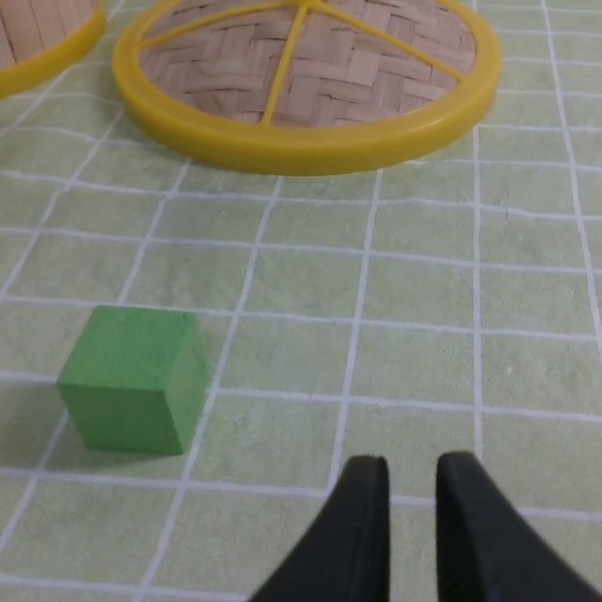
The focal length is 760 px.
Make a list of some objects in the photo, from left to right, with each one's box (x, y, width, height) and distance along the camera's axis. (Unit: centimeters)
green cube: [57, 306, 150, 149]; 23.6 cm
yellow woven basket lid: [114, 0, 386, 175]; 39.1 cm

